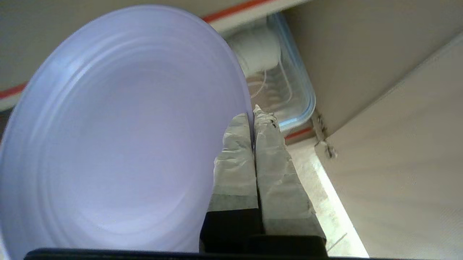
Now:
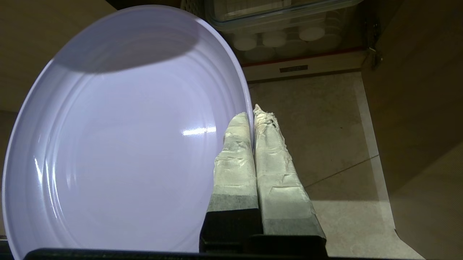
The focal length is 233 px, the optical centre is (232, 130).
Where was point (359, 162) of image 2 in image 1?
[339, 241]
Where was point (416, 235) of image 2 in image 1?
out of view
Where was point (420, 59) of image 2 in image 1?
[381, 180]
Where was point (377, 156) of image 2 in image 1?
[354, 230]
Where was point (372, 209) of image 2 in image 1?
out of view
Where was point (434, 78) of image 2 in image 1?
[403, 205]
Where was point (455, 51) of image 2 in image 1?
[420, 196]
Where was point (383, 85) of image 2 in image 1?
[345, 178]
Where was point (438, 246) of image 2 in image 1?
out of view
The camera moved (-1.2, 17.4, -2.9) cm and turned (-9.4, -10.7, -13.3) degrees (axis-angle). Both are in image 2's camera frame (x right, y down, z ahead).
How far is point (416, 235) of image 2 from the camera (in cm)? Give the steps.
Match in image 1: out of view, so can't triangulate
Depth ≈ 43.0 cm
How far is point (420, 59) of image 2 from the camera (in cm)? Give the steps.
Match in image 1: (381, 180)
Lens distortion: small
Corrected for the turn = (381, 180) rotated by (9.4, 10.7, 13.3) degrees = (430, 187)
Disparity in y = 187 − 59 = 128 px
Pixels from centre = 187 − 130 = 57 px
Depth = (focal length × move down − pixels from centre × move ahead) / disparity = (233 × 17.4 − 57 × (-2.9)) / 128 = (4054.2 − (-165.3)) / 128 = 4219.5 / 128 = 33.0 cm
